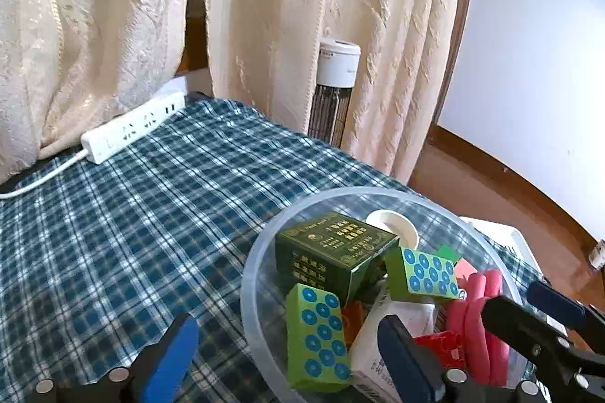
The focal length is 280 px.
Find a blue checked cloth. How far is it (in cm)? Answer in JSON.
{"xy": [101, 251], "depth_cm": 22.0}
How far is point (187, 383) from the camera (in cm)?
15.6
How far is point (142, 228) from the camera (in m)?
0.241
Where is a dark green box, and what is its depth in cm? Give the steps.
Pixel: (331, 251)
Endpoints: (286, 228), (368, 270)
Apparent size = sqrt((368 - 286)^2 + (270 - 228)^2) = 92 px
Physical size ≈ 6.2 cm
Distance from the camera = focal length * physical size / apparent size = 280 * 6.2 / 92 = 18.9 cm
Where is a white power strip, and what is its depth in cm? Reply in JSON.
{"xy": [131, 129], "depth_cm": 34.2}
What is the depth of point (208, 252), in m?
0.228
